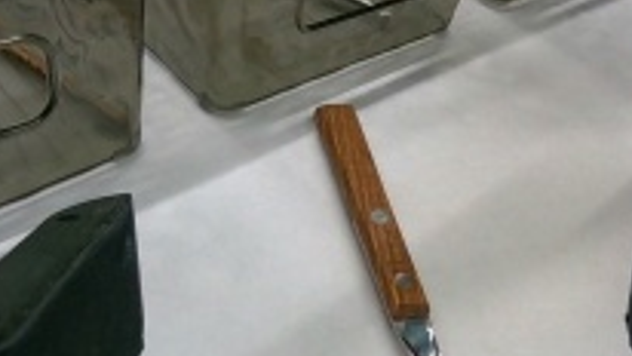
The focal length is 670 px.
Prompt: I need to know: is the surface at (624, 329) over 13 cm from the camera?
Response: Yes.

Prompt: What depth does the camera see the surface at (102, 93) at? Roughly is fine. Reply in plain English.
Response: In this image, the depth of the surface at (102, 93) is roughly 21 cm.

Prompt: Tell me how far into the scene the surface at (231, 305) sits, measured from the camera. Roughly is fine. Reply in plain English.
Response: The scene depth at the surface at (231, 305) is 21 cm.

